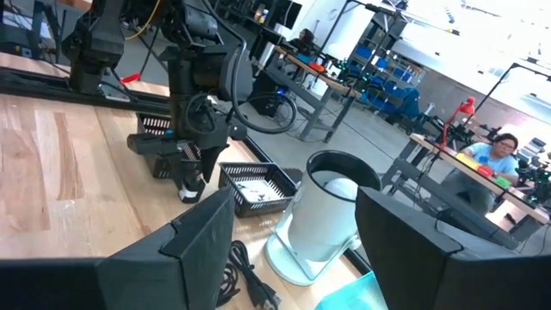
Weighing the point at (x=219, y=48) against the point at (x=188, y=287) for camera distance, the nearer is the point at (x=188, y=287).
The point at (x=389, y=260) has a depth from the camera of 3.3 inches.
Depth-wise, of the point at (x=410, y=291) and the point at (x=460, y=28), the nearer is the point at (x=410, y=291).
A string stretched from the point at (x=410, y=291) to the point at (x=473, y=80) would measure 203.8 inches.
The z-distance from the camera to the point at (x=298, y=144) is 137.5 inches.
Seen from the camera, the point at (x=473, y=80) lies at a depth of 164.0 inches.
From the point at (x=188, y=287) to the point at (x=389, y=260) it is 2.2 inches.
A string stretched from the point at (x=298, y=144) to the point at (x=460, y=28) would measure 125.2 inches.
